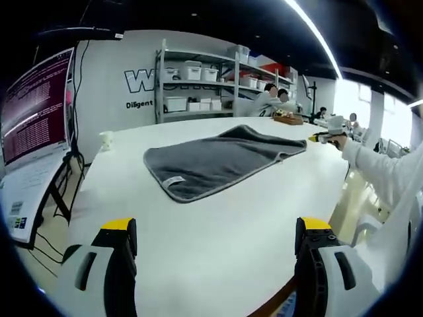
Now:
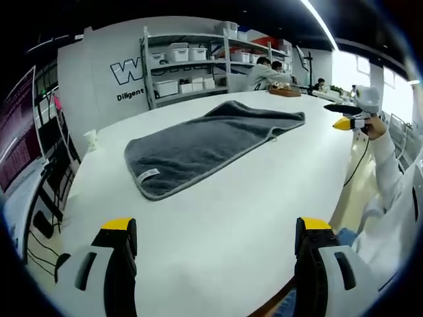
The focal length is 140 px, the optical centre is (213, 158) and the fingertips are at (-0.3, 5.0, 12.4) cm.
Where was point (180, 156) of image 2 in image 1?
[202, 168]
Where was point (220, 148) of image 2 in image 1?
[237, 165]
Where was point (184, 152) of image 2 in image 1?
[205, 165]
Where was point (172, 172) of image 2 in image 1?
[197, 181]
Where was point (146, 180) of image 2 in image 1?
[173, 185]
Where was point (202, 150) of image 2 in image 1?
[222, 165]
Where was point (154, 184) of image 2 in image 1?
[182, 189]
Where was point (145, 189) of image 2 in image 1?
[173, 192]
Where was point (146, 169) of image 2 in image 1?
[171, 175]
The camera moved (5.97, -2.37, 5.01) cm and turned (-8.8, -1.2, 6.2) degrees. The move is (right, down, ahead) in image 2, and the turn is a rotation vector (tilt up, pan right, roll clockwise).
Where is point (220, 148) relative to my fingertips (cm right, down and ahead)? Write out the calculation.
Same point in image 1: (237, 165)
Lens distortion: small
With the camera's turn undone = (237, 165) rotated by (8.8, 1.2, -6.2) degrees = (240, 141)
Disparity in x = 240 - 220 = 20 px
Pixels from centre = 240 - 213 = 27 px
Depth = (focal length * move right - pixels from centre * move ahead) / disparity = (140 * 5.97 - 27 * 5.01) / 20 = (835.8 - 135.27) / 20 = 700.53 / 20 = 35.0 cm
Right of the camera ~ 1.6 cm
Down from the camera ~ -2.4 cm
Offset = (right, down, depth) - fingertips = (1.6, -2.4, 35.0) - (-0.3, 5.0, 12.4) = (1.9, -7.4, 22.6) cm
Would the fingertips close on that exact spot? no
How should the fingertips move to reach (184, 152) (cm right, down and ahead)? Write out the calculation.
Same point in image 1: (205, 165)
Lens distortion: small
With the camera's turn undone = (205, 165) rotated by (8.8, 1.2, -6.2) degrees = (208, 144)
Disparity in x = 208 - 184 = 24 px
Pixels from centre = 208 - 213 = -5 px
Depth = (focal length * move right - pixels from centre * move ahead) / disparity = (140 * 5.97 - (-5) * 5.01) / 24 = (835.8 - (-25.05)) / 24 = 860.85 / 24 = 35.9 cm
Right of the camera ~ -7.8 cm
Down from the camera ~ -1.6 cm
Offset = (right, down, depth) - fingertips = (-7.8, -1.6, 35.9) - (-0.3, 5.0, 12.4) = (-7.5, -6.6, 23.5) cm
Would the fingertips close on that exact spot? no
